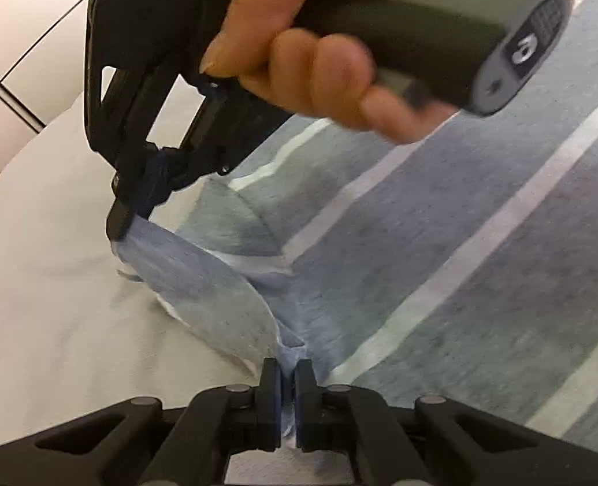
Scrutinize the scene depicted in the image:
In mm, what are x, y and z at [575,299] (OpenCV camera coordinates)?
(108, 20, 144)

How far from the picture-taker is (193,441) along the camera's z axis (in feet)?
0.241

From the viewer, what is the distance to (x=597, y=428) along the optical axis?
11.3 centimetres

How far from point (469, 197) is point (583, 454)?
0.501 feet

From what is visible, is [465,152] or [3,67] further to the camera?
[3,67]

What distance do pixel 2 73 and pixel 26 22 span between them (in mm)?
237

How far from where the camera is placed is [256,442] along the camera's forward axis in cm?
9.4

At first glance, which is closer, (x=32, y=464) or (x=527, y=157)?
(x=32, y=464)

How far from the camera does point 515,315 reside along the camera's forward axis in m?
0.154

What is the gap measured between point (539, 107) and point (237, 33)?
0.581 feet

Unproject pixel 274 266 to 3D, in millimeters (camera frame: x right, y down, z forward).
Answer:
(-12, 12, 223)

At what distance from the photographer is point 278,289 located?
210 millimetres

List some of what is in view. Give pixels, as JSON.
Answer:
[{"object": "white bed sheet", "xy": [36, 311]}]

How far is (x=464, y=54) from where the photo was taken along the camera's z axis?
0.277 feet

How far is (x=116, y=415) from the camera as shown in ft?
0.270

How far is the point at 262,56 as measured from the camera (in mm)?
121

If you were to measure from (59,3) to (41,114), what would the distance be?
49.3 centimetres

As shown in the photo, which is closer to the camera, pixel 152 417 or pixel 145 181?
pixel 152 417
